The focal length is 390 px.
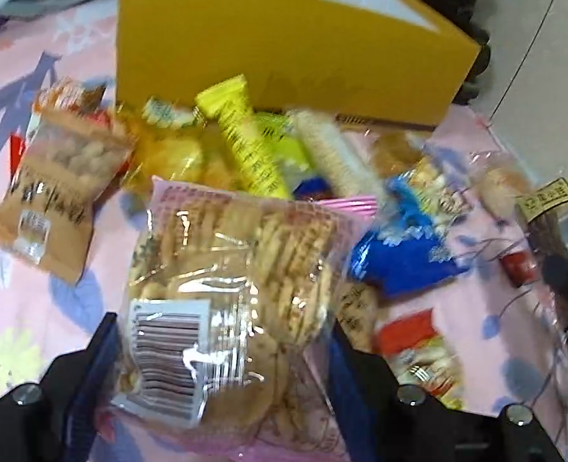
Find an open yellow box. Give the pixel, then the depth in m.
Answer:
(282, 49), 0.271 m

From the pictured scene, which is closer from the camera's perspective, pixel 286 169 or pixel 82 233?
pixel 82 233

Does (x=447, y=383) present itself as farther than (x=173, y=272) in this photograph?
Yes

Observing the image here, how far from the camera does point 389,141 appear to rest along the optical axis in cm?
32.8

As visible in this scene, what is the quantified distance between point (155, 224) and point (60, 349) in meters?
0.105

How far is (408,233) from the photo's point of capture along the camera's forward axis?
23.1 cm

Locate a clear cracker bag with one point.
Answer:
(231, 298)

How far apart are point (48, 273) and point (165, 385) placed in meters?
0.140

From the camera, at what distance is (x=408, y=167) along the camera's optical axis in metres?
0.320

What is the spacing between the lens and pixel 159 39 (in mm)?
236

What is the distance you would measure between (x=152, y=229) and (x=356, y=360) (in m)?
0.068

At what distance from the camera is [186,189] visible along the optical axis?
123mm

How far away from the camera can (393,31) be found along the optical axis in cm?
28.1

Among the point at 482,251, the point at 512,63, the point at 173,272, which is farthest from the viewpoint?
the point at 512,63

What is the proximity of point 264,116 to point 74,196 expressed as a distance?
170 millimetres

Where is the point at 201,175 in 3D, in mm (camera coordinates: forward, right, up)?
(231, -50, 34)

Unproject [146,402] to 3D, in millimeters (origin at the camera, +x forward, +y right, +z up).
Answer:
(88, -33, -44)

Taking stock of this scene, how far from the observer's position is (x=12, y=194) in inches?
6.63

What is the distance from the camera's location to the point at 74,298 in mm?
182
